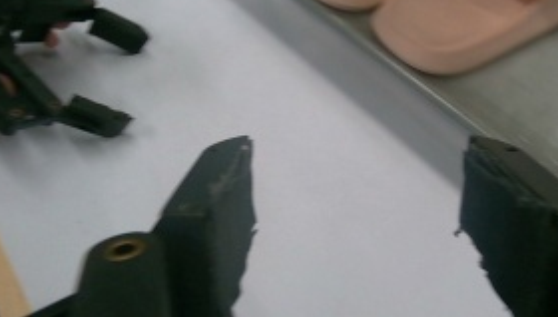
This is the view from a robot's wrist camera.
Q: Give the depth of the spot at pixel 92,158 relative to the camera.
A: 30.7cm
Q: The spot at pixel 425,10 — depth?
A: 31.4cm
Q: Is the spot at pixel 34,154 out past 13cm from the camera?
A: yes
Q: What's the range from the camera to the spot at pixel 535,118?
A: 29.5cm
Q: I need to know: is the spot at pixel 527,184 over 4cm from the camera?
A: yes
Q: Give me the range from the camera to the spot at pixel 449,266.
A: 24.9cm
